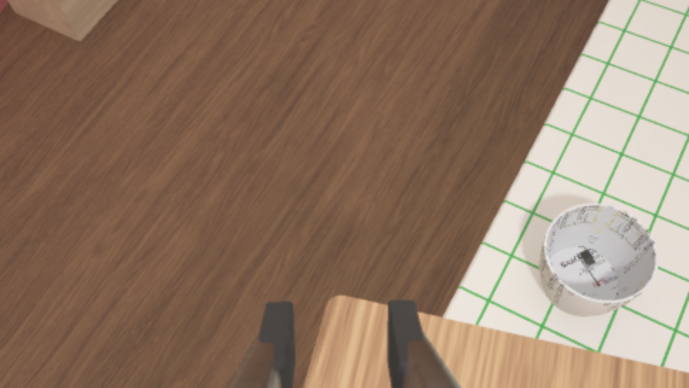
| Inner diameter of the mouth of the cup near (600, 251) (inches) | 2.7 in |
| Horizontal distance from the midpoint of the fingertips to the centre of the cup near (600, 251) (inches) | 8.4 in |
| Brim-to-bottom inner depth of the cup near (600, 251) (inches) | 1.9 in |
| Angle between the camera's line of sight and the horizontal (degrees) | 59° |
